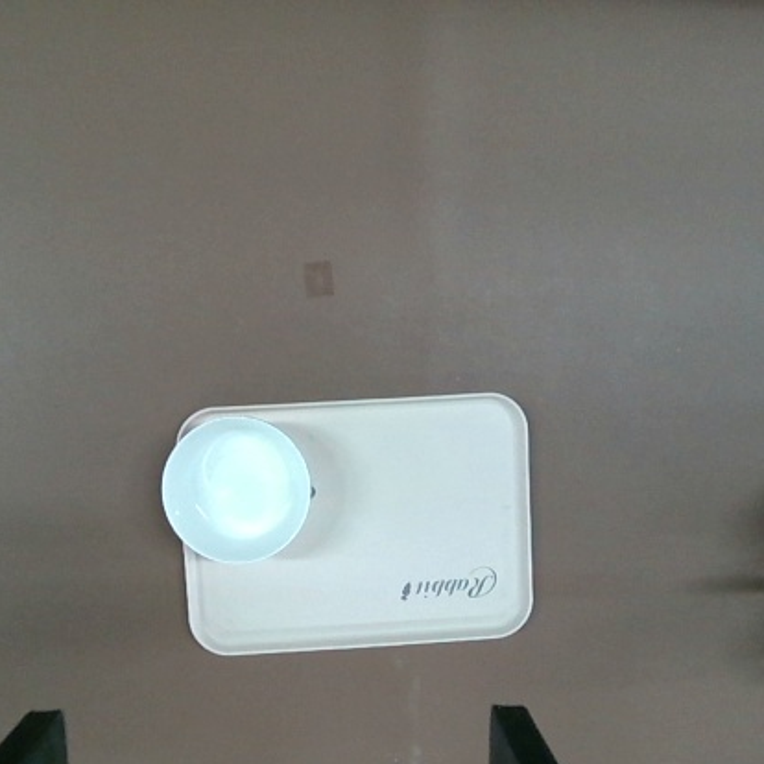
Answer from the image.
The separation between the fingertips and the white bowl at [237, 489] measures 44.7 centimetres.
